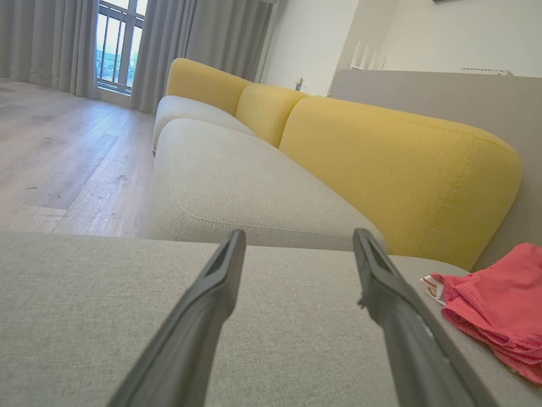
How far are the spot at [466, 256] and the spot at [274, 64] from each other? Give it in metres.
2.76 metres

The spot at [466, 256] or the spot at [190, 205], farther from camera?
the spot at [466, 256]

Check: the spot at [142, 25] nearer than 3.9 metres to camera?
yep

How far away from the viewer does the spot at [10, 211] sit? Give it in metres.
0.91 metres

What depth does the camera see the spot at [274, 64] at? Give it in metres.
2.93 metres

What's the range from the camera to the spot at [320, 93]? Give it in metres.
1.93 metres

